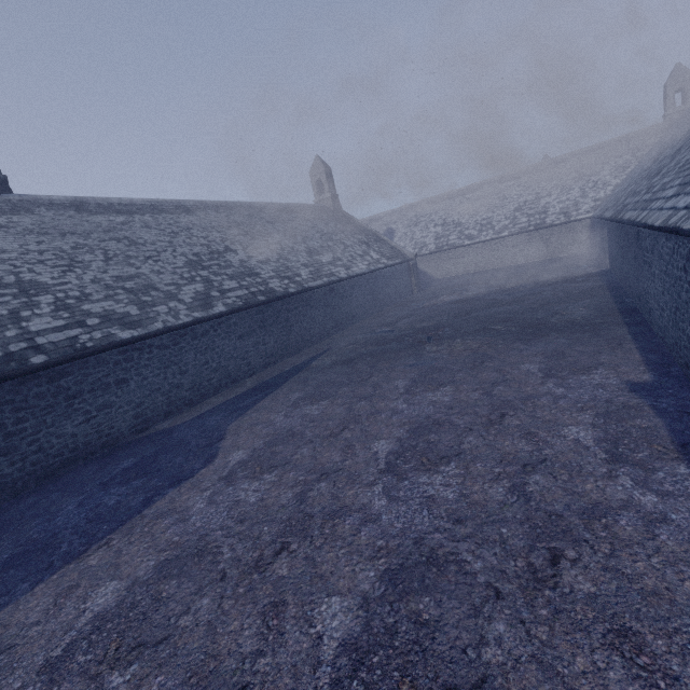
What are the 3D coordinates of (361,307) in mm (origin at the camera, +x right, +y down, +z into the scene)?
(1070, -2382, 22094)

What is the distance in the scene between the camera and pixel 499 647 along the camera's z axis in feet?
9.96

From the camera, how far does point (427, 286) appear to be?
32406mm

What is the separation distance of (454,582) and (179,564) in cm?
377

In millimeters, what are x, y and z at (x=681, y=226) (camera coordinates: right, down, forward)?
(5295, -1855, 5422)

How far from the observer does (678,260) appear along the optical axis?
6.51 m

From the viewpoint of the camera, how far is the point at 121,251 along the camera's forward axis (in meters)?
13.8

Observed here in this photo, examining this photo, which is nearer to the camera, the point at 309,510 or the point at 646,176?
the point at 309,510

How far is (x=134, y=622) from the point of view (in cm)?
414

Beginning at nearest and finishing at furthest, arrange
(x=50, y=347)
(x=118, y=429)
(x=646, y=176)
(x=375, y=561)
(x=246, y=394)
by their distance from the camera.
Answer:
(x=375, y=561) → (x=50, y=347) → (x=118, y=429) → (x=246, y=394) → (x=646, y=176)

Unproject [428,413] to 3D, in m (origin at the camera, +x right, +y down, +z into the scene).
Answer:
(1.84, 1.51, 7.61)

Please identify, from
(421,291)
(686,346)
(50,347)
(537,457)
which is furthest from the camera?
(421,291)

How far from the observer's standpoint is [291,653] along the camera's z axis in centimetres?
338

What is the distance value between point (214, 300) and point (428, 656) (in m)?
12.9

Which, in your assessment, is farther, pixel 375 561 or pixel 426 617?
pixel 375 561

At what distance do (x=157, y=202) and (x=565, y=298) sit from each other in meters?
20.4

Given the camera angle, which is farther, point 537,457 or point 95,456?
point 95,456

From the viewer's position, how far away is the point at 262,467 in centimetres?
700

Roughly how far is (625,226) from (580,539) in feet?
43.4

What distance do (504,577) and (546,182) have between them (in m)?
39.1

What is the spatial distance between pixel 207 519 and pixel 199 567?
1.07 metres

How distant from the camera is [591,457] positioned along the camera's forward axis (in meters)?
5.08

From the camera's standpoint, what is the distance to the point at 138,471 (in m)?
8.12
